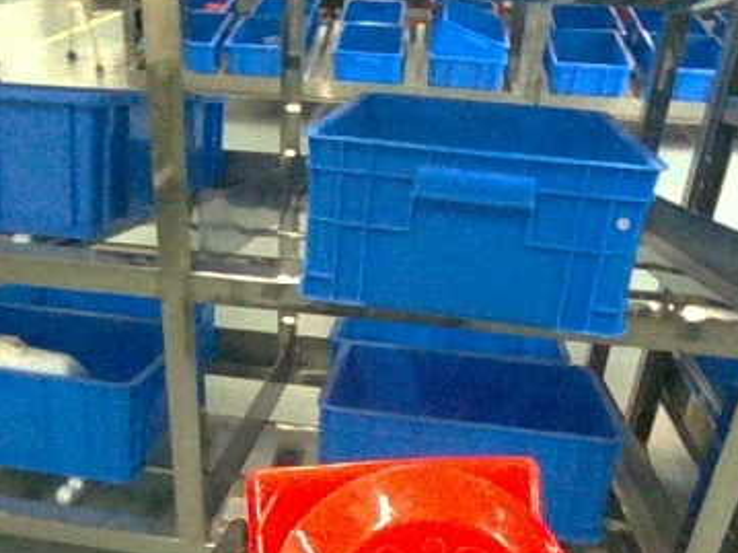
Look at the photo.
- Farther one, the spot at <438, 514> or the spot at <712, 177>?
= spot at <712, 177>
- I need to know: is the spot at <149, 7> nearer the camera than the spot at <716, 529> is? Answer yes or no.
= yes
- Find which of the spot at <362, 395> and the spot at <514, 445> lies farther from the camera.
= spot at <362, 395>
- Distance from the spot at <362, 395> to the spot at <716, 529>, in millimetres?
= 625
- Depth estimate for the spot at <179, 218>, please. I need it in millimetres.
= 898
